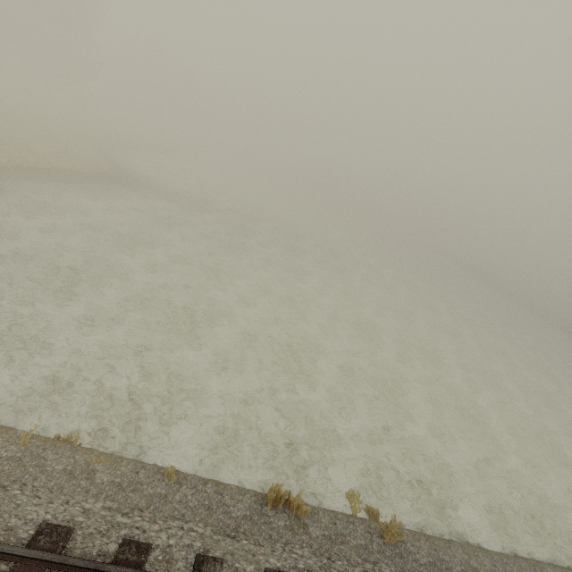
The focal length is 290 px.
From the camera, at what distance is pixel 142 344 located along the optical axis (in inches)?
432

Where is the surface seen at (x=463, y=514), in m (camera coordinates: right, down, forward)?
(6.40, 8.23, 10.31)

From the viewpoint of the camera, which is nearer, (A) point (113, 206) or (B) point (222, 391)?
(B) point (222, 391)

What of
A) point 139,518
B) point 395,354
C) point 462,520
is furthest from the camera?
point 395,354

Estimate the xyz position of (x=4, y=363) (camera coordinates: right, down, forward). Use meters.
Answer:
(-8.17, 2.24, 8.29)

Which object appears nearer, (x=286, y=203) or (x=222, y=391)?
(x=222, y=391)

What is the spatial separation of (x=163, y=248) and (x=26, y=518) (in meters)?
14.4

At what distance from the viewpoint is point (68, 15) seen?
31.6 metres

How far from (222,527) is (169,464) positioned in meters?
2.39

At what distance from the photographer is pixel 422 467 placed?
37.4 feet

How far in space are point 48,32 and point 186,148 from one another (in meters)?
23.7

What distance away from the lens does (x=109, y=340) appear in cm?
1050

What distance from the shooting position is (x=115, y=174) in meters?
25.0

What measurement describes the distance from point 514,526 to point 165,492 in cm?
1287

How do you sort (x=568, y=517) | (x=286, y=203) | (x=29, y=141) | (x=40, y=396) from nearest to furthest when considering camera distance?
(x=40, y=396) → (x=568, y=517) → (x=29, y=141) → (x=286, y=203)

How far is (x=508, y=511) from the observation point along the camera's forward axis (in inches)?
442

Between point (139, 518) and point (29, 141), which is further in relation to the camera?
point (29, 141)

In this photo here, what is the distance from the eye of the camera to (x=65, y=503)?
5461 mm

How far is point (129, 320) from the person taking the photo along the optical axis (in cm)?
1169

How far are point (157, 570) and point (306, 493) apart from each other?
466cm

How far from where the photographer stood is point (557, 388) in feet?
81.3

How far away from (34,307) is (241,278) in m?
10.5
